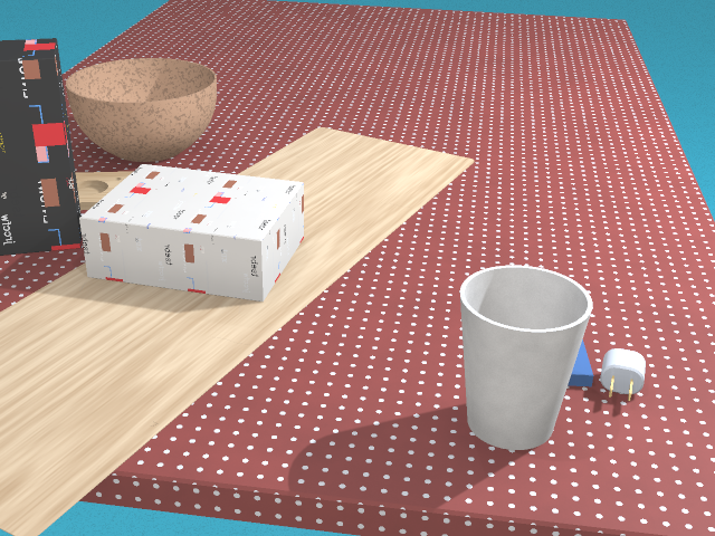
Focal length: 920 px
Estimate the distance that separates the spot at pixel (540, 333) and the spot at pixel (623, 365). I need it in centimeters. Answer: 13.3
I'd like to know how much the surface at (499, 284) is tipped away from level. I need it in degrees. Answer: 83
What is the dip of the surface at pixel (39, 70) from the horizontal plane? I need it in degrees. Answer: 90
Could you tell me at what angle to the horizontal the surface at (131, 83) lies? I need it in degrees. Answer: 79
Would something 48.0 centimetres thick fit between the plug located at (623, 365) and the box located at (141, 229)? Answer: no
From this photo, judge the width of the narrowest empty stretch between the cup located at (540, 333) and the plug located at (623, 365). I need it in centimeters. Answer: 4.2
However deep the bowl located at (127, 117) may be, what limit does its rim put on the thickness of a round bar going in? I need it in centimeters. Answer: 15.6
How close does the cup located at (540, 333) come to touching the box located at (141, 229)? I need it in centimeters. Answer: 19.7
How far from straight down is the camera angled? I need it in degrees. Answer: 61
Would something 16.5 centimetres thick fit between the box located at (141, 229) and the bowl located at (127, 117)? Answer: no
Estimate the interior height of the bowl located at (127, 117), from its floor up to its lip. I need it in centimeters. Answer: 7.9
